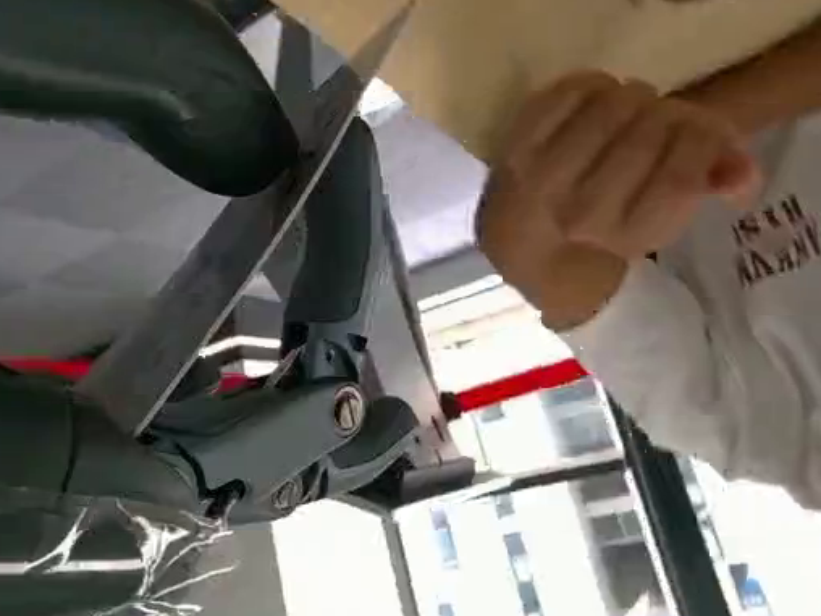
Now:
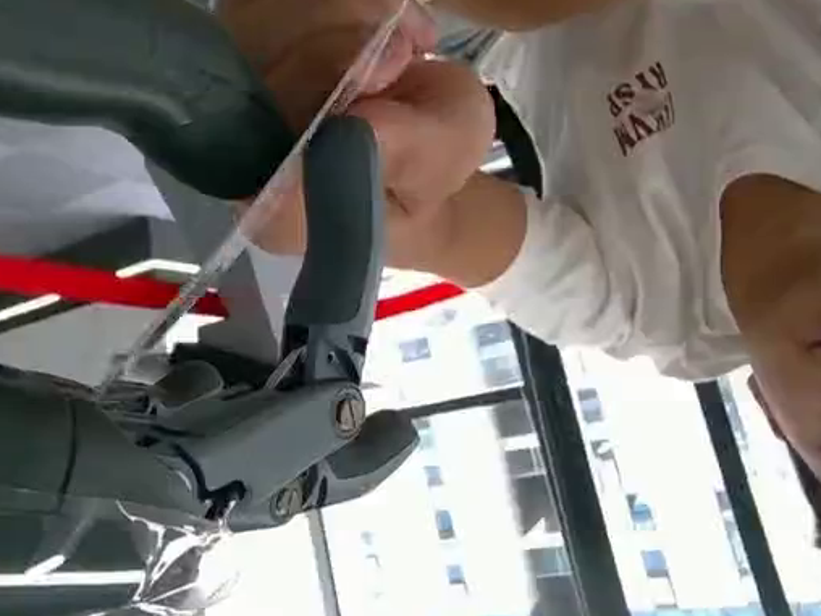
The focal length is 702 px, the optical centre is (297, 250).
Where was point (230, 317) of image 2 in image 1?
hidden
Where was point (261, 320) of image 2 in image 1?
hidden
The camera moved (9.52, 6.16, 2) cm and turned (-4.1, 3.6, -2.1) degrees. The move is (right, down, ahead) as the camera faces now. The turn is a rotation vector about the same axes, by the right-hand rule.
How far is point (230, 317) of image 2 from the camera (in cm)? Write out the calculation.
Match in image 1: hidden, so can't triangulate
Depth ≈ 110.9 cm
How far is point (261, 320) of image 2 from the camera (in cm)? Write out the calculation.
Match in image 1: hidden, so can't triangulate
Depth ≈ 108.5 cm
